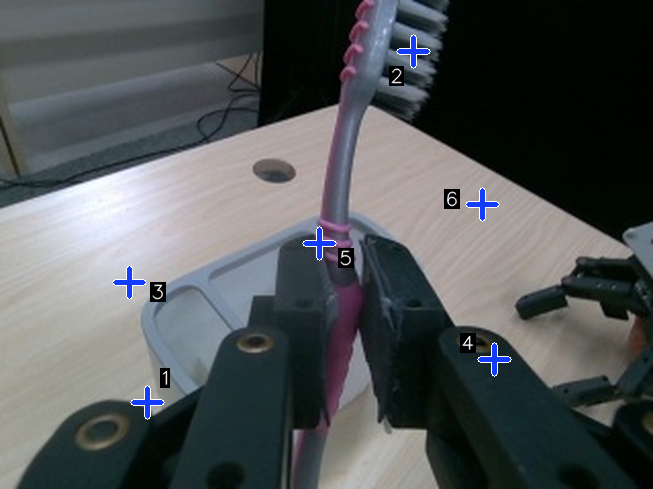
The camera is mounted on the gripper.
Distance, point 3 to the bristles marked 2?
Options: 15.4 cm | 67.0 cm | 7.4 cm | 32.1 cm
32.1 cm
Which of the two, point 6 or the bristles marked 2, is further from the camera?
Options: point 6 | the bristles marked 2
point 6
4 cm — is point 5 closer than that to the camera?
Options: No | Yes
No
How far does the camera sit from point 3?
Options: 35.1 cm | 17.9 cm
35.1 cm
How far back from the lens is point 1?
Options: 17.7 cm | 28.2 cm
28.2 cm
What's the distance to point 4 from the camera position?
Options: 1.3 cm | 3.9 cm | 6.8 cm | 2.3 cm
6.8 cm
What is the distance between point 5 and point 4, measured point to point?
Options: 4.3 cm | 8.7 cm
4.3 cm
